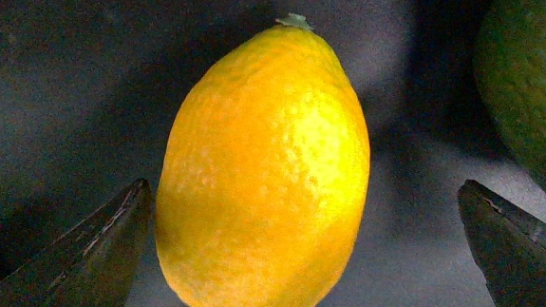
To grasp the dark green fruit at <531, 86>, the jaws have to slide right.
To line the gripper up with the lemon at <263, 180>, it needs to move 0.9 centimetres to the left.
The camera is separated from the lemon at <263, 180> by 8.0 centimetres.
